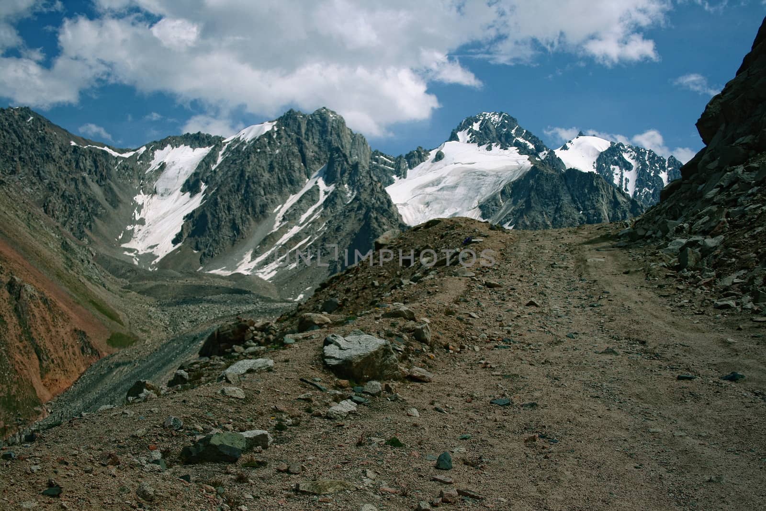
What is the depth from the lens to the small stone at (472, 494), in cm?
787.1
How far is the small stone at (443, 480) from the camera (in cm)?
823.4
